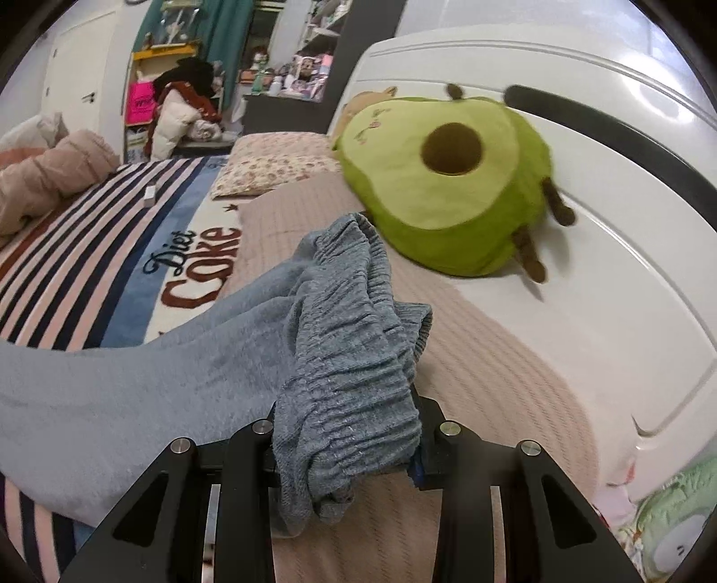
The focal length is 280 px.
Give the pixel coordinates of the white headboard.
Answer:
[583,188]

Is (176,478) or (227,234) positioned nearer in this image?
(176,478)

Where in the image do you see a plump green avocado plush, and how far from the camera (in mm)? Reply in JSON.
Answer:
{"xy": [453, 179], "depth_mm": 296}

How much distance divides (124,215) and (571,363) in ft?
2.717

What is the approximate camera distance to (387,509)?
0.392ft

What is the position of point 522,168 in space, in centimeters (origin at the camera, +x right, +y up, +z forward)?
(21.1, 16.9, 26.3)

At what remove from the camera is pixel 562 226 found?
296 millimetres

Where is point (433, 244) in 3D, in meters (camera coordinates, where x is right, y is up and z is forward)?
(0.098, 0.072, 0.319)

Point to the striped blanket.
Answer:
(90, 251)

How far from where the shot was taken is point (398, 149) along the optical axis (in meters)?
0.335

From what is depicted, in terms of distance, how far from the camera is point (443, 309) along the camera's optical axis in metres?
0.270

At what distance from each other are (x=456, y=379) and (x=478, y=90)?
22.17 inches

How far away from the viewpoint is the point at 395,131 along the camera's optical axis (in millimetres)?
341

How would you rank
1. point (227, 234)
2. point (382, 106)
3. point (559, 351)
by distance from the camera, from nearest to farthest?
point (559, 351), point (382, 106), point (227, 234)

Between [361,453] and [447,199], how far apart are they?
1.004 feet

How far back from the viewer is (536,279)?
283 millimetres

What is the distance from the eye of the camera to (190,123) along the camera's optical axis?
3.878 ft

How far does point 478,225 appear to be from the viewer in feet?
0.952

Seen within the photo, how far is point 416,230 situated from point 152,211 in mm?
576

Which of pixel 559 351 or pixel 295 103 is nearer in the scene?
pixel 559 351
